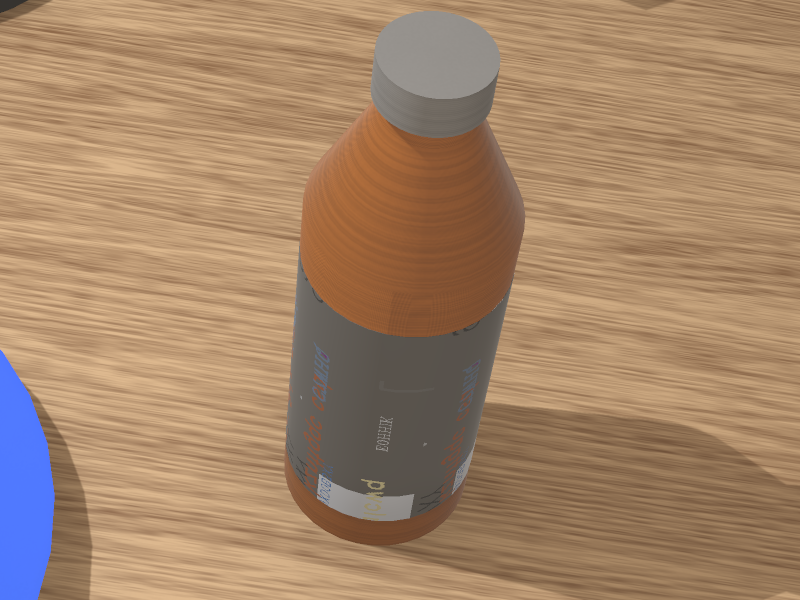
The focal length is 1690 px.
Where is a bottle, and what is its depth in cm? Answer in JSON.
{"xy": [402, 289], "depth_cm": 42.6}
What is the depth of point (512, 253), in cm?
43.7
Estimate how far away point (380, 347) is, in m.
0.445
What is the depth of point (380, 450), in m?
0.483
